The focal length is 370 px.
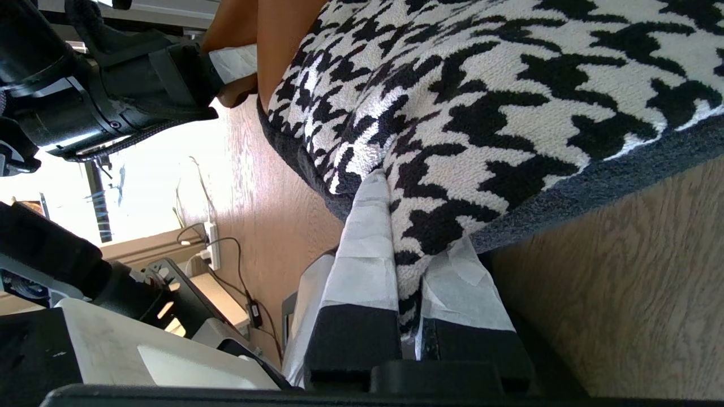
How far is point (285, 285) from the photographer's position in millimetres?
1138

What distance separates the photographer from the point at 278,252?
113.4 centimetres

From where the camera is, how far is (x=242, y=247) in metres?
1.30

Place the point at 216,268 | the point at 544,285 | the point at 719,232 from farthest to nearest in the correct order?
1. the point at 216,268
2. the point at 544,285
3. the point at 719,232

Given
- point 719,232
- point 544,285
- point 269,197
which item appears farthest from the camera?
point 269,197

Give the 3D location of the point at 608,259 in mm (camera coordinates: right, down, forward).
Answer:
(354, 79, 516)

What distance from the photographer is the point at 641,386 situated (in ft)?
1.71

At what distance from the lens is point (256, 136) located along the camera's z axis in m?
1.10

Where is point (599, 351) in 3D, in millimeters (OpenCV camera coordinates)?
(367, 225, 553)

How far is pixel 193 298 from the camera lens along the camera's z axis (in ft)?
2.30

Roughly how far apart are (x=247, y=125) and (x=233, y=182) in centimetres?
24.0

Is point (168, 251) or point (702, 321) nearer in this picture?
point (702, 321)

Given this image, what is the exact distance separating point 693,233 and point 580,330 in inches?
8.50

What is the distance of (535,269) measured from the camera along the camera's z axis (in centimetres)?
59.8

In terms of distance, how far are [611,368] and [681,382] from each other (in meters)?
0.08

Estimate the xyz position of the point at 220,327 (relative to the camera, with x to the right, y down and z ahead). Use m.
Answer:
(-0.240, 0.208, 0.618)

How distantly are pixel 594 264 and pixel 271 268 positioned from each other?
91.6 centimetres

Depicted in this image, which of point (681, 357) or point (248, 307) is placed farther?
point (248, 307)

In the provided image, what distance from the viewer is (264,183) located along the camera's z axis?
3.679 ft

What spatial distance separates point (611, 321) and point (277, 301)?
0.93m

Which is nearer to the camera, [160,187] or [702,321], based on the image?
[702,321]

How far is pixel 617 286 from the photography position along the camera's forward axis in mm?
516

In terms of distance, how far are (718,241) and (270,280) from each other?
107.9 cm
